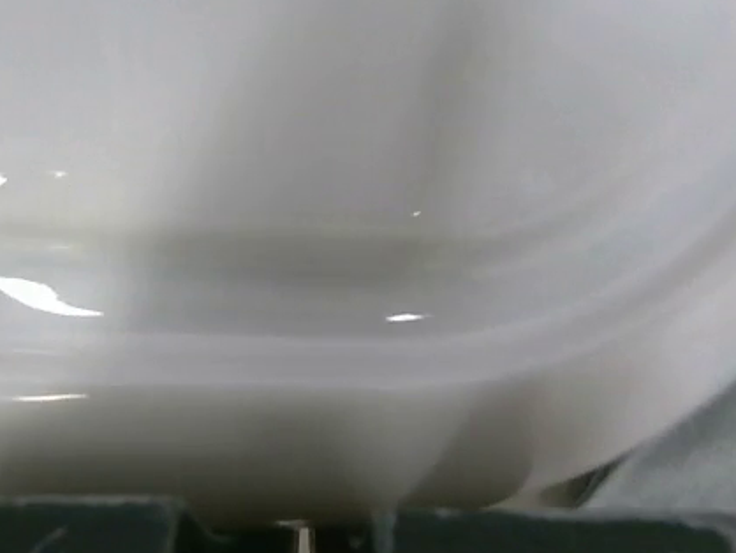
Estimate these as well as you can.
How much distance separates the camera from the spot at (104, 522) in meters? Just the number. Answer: 0.033
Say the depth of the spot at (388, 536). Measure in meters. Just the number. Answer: 0.036
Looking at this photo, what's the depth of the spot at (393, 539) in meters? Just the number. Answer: 0.035
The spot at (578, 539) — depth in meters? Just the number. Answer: 0.034
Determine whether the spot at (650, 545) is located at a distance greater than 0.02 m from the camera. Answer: yes
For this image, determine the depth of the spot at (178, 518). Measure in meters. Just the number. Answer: 0.034
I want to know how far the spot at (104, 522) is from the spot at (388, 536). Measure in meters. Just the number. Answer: 0.014
